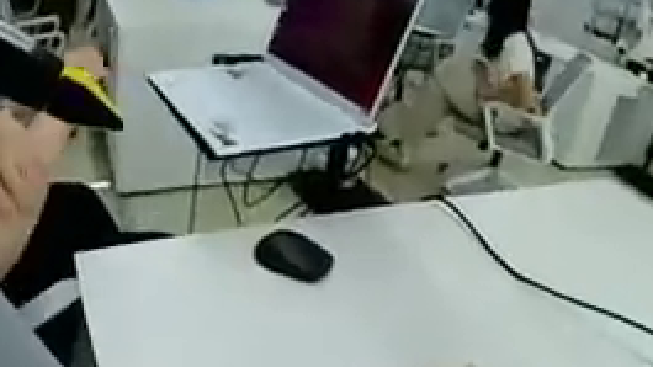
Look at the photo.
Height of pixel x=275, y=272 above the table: 0 millimetres.
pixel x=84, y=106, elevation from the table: 286 millimetres.
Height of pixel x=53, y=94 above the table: 293 millimetres.
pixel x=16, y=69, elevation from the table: 308 millimetres.
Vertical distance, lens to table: 380 millimetres.
